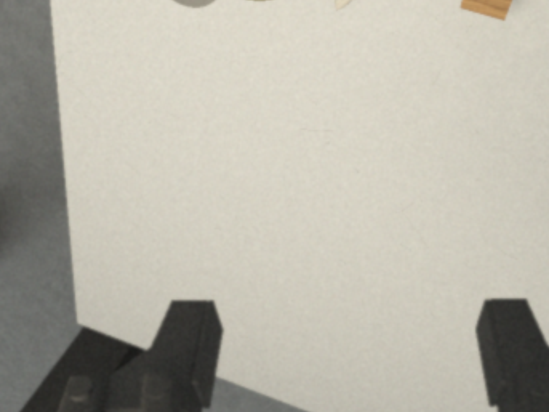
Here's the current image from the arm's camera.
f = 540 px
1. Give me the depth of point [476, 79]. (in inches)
15.4 in.
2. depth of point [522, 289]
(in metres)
0.493 m.
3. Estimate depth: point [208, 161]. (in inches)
20.8 in.
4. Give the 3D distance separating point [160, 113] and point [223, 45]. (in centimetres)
9.7 cm.
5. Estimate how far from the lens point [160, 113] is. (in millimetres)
511 mm.
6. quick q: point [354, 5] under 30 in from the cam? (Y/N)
Y.
